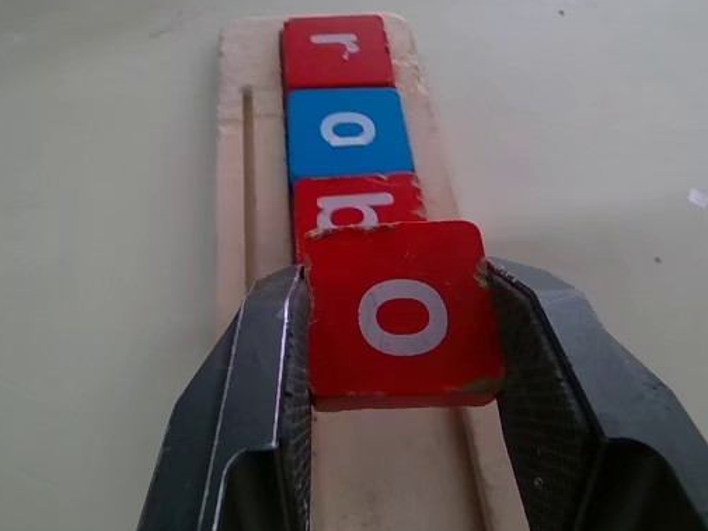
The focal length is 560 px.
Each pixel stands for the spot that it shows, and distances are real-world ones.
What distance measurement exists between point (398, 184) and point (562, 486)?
8.8 cm

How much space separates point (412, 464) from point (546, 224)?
69 millimetres

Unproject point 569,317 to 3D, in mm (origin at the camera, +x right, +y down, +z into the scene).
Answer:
(28, 7, 74)

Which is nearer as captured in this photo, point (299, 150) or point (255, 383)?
point (255, 383)

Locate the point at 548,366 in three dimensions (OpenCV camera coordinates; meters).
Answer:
(0.024, 0.012, 0.069)

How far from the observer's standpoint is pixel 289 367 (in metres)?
0.07

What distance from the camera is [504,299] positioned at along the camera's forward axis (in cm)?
8.6

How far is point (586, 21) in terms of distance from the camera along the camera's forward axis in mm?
183

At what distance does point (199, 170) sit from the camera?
0.15m

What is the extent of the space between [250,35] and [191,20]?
23 mm

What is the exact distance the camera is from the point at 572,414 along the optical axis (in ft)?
0.21

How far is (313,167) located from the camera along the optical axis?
0.14m

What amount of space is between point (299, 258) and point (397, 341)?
0.04 meters

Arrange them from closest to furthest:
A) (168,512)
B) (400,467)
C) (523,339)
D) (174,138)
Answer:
(168,512) < (523,339) < (400,467) < (174,138)

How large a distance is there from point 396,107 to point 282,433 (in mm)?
113

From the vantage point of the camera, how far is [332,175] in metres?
0.14

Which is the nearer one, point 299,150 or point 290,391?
point 290,391

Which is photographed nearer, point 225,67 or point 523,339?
point 523,339

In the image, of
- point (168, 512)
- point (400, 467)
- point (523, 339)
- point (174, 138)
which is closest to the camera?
point (168, 512)

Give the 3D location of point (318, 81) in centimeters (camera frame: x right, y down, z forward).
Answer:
(-1.0, -5.2, 15.6)

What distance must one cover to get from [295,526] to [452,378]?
0.03m

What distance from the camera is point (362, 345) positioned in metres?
0.09

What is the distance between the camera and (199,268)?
5.13 inches
